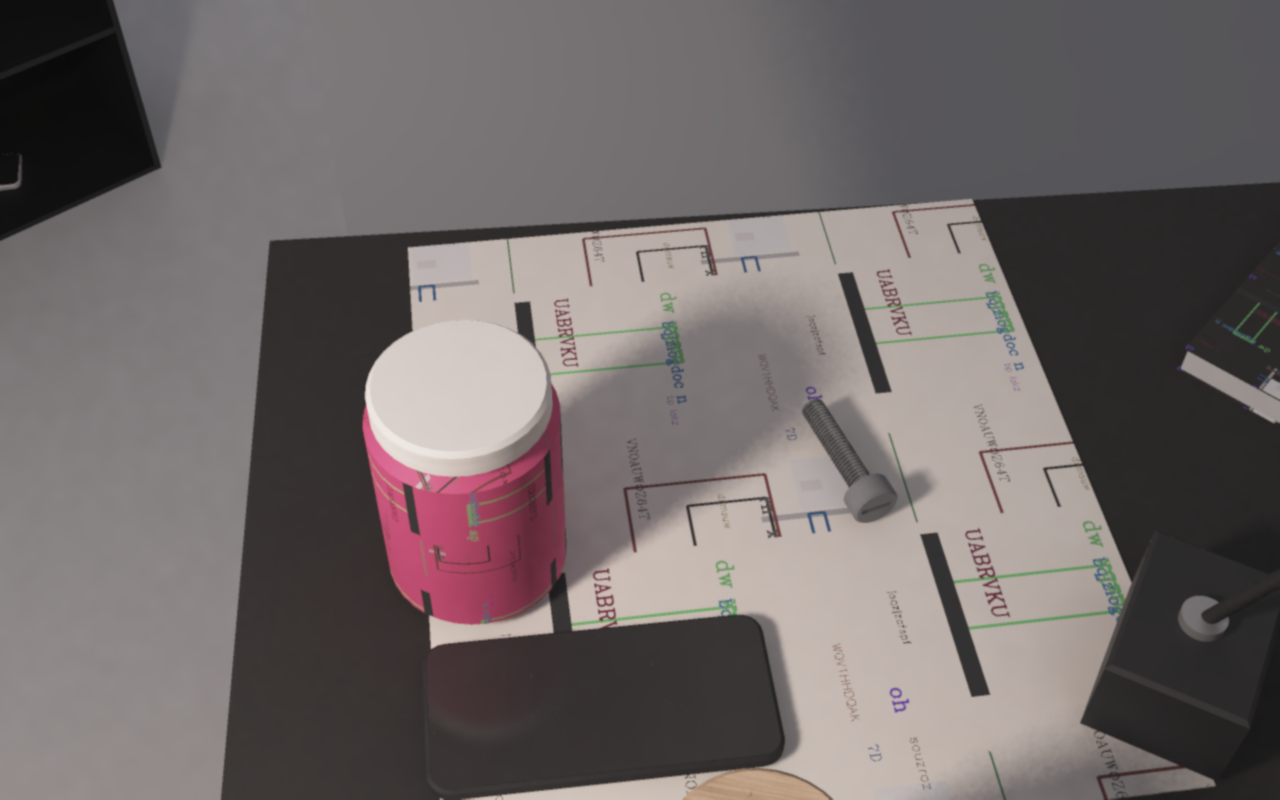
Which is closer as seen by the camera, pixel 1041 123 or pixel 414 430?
pixel 414 430

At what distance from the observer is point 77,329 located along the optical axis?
78.17 inches

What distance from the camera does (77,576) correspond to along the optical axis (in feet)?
5.70

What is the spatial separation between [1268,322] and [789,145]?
1.891ft

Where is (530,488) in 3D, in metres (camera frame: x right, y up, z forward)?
(-0.044, -0.036, 0.624)

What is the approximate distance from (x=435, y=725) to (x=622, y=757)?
79 millimetres

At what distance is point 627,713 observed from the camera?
0.65 metres

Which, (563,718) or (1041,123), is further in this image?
(1041,123)

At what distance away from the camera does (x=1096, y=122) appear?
4.322ft

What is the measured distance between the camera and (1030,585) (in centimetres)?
70.2

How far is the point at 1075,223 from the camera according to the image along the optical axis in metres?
0.86

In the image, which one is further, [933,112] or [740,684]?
[933,112]

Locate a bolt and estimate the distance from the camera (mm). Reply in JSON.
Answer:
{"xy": [862, 485], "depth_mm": 711}

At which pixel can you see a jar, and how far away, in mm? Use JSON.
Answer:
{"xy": [467, 470], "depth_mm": 601}

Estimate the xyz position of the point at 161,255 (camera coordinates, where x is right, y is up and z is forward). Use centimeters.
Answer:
(-64.3, 19.4, 207.7)

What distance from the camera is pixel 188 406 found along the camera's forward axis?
1.90 metres

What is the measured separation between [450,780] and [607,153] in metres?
0.76

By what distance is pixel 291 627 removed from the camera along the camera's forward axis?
0.68 metres

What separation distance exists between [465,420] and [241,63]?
6.239 ft
